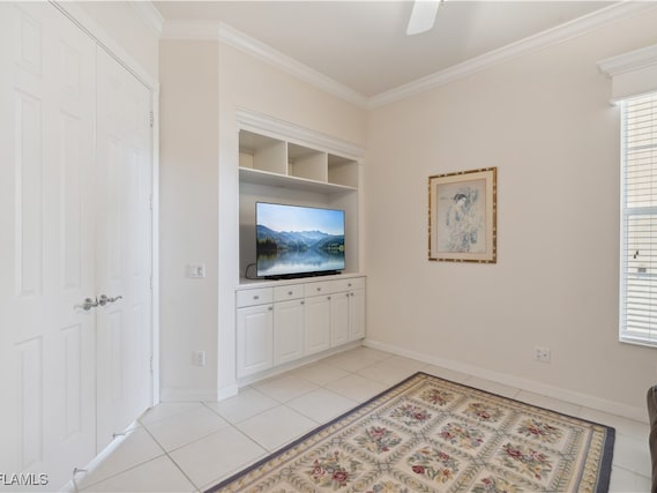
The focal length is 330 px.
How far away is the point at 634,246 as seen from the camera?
92.1 inches

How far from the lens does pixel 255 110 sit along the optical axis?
290 cm

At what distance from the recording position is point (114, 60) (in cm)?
211

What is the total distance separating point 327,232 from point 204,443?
2.26m

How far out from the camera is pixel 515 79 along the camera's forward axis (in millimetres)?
2844

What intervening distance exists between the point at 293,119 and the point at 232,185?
97cm

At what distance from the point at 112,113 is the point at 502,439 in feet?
10.6

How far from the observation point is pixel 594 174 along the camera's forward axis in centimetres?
245

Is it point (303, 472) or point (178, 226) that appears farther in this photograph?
point (178, 226)

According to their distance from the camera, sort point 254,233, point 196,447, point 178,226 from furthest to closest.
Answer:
1. point 254,233
2. point 178,226
3. point 196,447

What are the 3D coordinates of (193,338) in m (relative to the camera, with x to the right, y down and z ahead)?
(-1.09, 0.75, 2.66)

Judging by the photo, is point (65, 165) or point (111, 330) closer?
point (65, 165)

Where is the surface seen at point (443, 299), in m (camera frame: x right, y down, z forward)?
(1.19, 0.55, 3.32)

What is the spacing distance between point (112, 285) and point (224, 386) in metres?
1.20

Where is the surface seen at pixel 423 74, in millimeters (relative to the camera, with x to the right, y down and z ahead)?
(980, -1773, 3338)

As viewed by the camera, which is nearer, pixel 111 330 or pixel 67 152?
pixel 67 152

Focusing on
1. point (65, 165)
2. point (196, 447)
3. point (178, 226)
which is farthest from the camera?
point (178, 226)

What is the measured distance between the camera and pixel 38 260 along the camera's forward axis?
155cm

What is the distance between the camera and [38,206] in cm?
155

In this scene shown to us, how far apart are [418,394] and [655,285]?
74.8 inches

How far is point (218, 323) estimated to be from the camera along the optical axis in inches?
105

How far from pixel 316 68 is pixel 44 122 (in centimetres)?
242

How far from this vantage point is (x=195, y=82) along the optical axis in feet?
8.70
